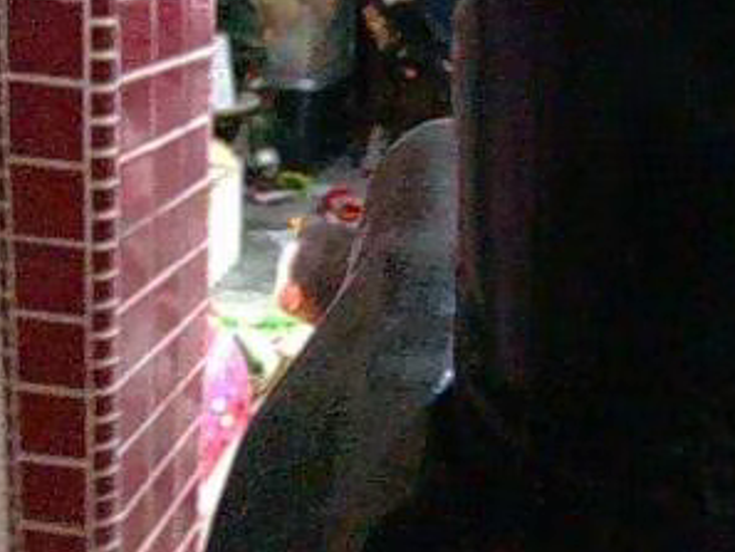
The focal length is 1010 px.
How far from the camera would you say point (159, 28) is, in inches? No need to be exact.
Approximately 25 in

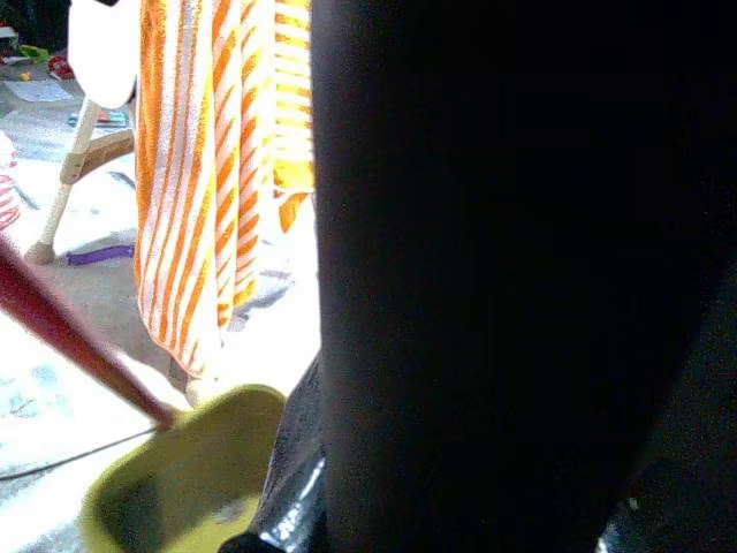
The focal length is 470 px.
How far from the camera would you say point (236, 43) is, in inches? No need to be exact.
Approximately 29 in

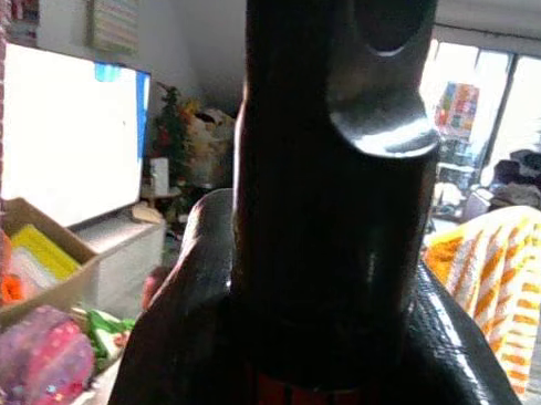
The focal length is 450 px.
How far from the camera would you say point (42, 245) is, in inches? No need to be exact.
Approximately 41 in

